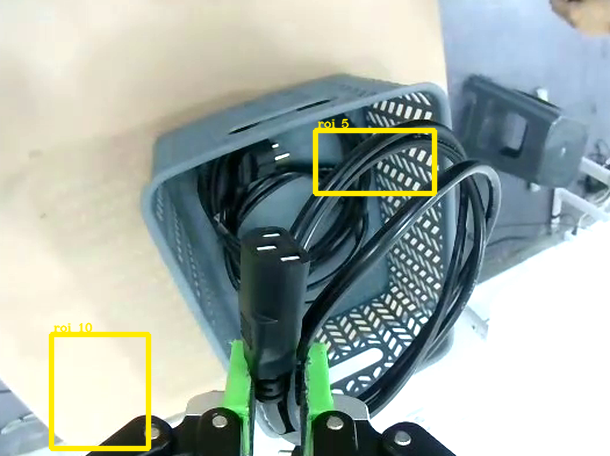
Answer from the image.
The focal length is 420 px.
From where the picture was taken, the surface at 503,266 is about 200.7 cm away.
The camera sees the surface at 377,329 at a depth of 48.5 cm.
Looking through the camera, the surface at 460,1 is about 131.5 cm away.
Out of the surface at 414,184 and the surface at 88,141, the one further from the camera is the surface at 414,184.
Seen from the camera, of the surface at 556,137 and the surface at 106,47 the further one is the surface at 556,137.
